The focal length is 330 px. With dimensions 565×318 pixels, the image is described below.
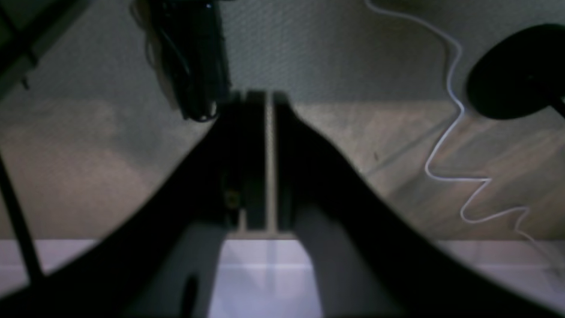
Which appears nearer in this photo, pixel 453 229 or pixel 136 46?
pixel 136 46

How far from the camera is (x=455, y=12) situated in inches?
18.69

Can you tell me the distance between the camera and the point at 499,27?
495mm

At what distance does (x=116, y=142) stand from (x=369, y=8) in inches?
17.95

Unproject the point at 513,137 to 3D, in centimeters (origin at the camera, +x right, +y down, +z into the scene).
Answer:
(43.3, -4.2, 63.6)

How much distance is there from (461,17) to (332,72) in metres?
0.198

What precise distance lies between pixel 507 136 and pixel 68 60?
2.478 feet

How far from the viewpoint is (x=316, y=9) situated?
455 mm

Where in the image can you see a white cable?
[461,108]

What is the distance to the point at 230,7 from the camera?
439 millimetres

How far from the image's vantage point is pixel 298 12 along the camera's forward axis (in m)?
0.456

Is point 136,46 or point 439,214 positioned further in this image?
point 439,214

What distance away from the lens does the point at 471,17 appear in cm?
48.1

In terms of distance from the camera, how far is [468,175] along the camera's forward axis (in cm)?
70.0

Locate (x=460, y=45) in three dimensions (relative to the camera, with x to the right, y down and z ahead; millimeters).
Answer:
(273, -174, 510)

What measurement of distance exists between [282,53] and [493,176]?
52.9 centimetres

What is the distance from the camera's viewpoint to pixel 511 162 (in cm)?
68.5

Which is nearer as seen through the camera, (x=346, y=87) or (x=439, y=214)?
(x=346, y=87)
